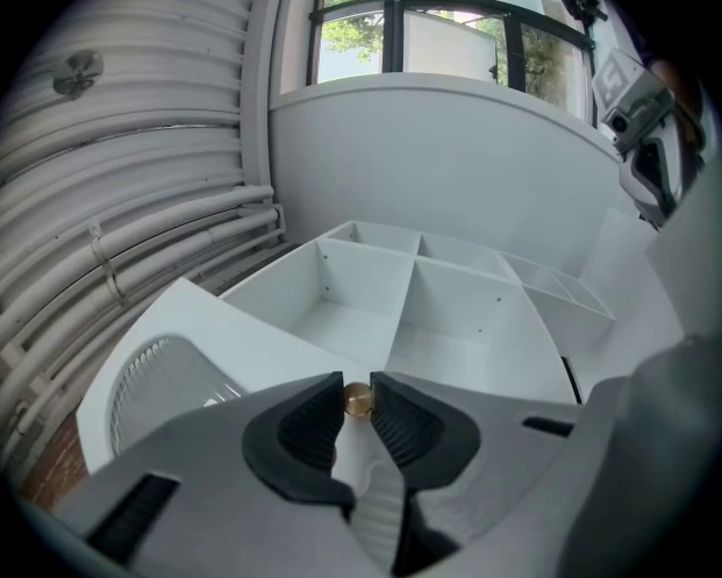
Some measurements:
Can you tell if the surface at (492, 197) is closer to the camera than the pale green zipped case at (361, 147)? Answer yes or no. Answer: Not visible
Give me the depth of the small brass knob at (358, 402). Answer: 0.102 metres
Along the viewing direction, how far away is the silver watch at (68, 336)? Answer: Not in the image
